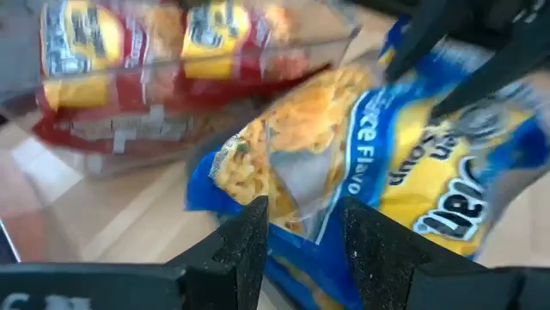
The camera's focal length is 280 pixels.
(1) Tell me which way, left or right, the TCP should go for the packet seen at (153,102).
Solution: left
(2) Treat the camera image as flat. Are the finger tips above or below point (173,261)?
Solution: above
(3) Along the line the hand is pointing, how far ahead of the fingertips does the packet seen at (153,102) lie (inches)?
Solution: 3.4 in
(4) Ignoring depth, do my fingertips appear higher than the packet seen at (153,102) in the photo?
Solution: no
